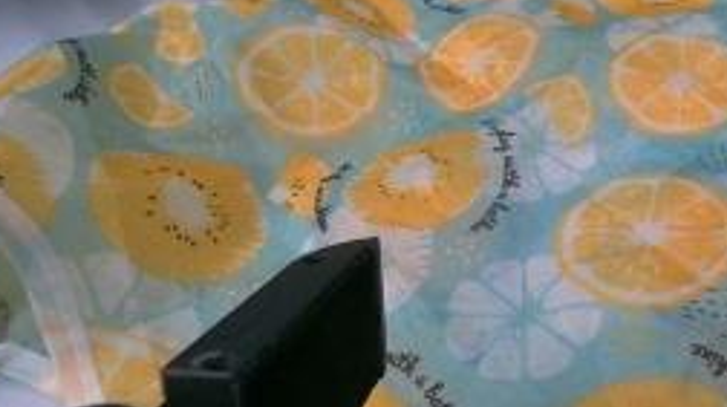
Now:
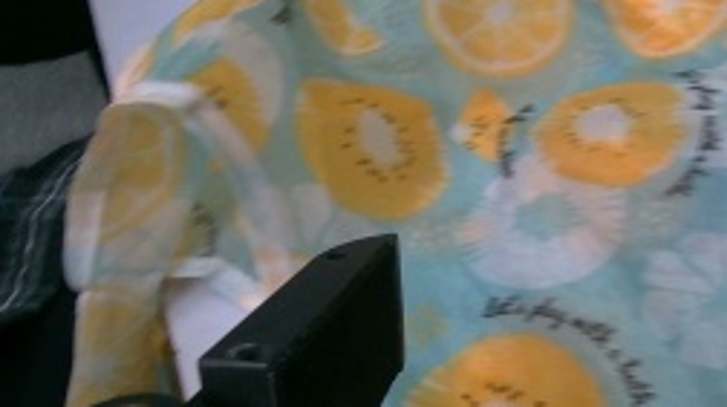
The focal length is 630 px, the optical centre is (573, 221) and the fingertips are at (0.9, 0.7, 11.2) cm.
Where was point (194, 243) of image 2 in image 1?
out of view
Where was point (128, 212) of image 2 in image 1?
out of view
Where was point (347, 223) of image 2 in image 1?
[152, 289]
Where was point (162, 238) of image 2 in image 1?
out of view
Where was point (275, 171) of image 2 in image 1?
[64, 242]
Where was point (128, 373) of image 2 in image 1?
out of view
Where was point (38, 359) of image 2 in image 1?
out of view
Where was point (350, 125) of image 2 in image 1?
[153, 193]
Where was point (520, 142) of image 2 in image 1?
[335, 197]
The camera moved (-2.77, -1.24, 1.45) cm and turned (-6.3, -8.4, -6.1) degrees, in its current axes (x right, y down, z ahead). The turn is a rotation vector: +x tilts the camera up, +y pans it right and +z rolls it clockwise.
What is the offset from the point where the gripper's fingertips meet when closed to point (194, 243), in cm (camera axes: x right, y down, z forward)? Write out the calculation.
In image 1: out of view, so can't triangulate
Depth ≈ 16.9 cm
Right of the camera = (x - centre x) · depth / focal length = (194 - 573) · 16.9 / 630 = -10.2 cm
Down from the camera = (y - centre y) · depth / focal length = (243 - 221) · 16.9 / 630 = 0.6 cm
Offset = (right, down, depth) - fingertips = (-10.2, 0.6, 16.9) - (0.9, 0.7, 11.2) = (-11.1, -0.1, 5.7) cm
Between the fingers? no
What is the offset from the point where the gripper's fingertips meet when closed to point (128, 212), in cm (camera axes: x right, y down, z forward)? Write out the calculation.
In image 1: out of view, so can't triangulate
Depth ≈ 15.6 cm
Right of the camera = (x - centre x) · depth / focal length = (128 - 573) · 15.6 / 630 = -11.0 cm
Down from the camera = (y - centre y) · depth / focal length = (212 - 221) · 15.6 / 630 = -0.2 cm
Offset = (right, down, depth) - fingertips = (-11.0, -0.2, 15.6) - (0.9, 0.7, 11.2) = (-11.9, -0.9, 4.4) cm
Between the fingers? no
